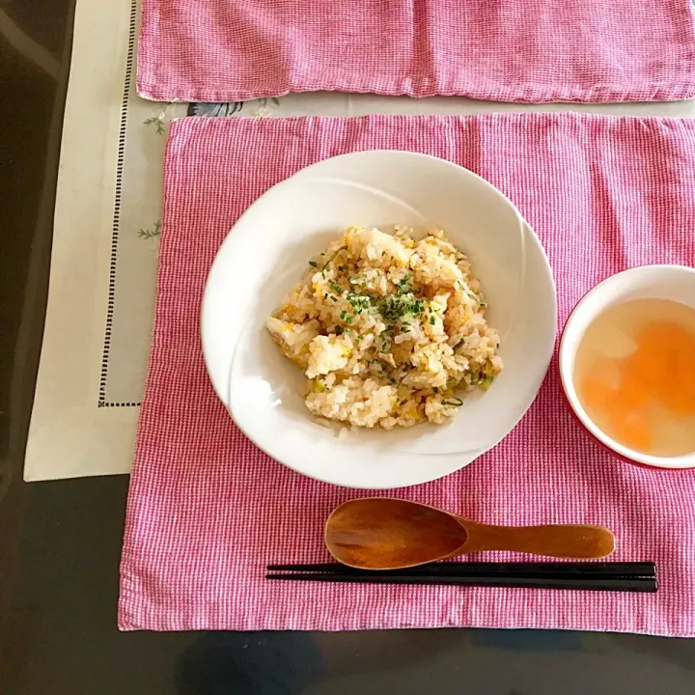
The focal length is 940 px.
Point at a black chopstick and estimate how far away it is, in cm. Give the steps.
Pixel: (487, 574)
Opposite edges: (267, 571), (655, 577)
Span in the image = sqrt((655 - 267)^2 + (577 - 571)^2) = 388 px
True span ≈ 22.6 cm
Distance = focal length * true span / span in the image = 940 * 22.6 / 388 = 54.8 cm
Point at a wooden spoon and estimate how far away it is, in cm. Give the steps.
Pixel: (444, 535)
Opposite edges: (325, 532), (612, 541)
Span in the image = sqrt((612 - 325)^2 + (541 - 532)^2) = 287 px
True span ≈ 16.6 cm
Distance = focal length * true span / span in the image = 940 * 16.6 / 287 = 54.4 cm
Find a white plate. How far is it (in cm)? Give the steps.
Pixel: (308, 235)
Opposite edges: (209, 371), (542, 252)
Span in the image = sqrt((542 - 209)^2 + (371 - 252)^2) = 354 px
True span ≈ 20.1 cm
Distance = focal length * true span / span in the image = 940 * 20.1 / 354 = 53.4 cm
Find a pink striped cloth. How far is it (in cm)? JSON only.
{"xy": [534, 466], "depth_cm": 56.5}
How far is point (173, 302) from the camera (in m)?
0.586
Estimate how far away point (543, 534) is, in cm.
53.9
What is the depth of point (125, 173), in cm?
62.4
